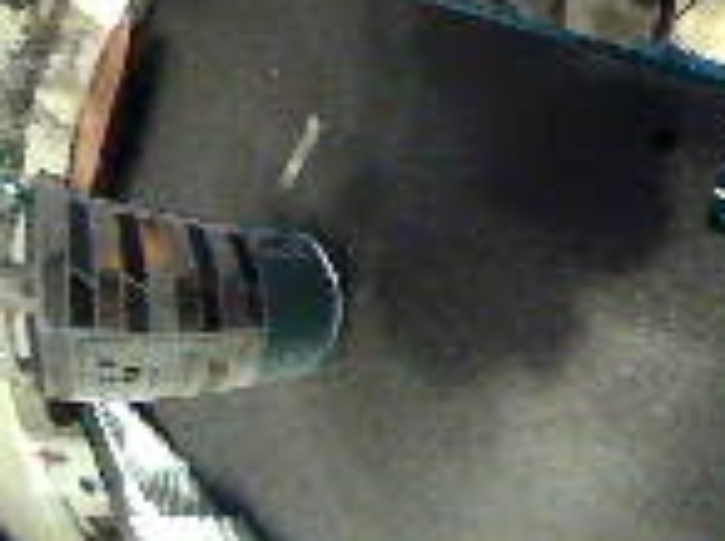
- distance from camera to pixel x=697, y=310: 9.3 centimeters
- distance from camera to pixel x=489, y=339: 14.3 centimeters
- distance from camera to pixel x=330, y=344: 19.0 centimeters
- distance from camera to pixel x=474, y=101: 13.9 centimeters
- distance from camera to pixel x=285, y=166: 21.9 centimeters
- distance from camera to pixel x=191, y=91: 32.0 centimeters
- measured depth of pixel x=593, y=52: 10.3 centimeters
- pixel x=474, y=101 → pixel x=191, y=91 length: 28.6 centimeters
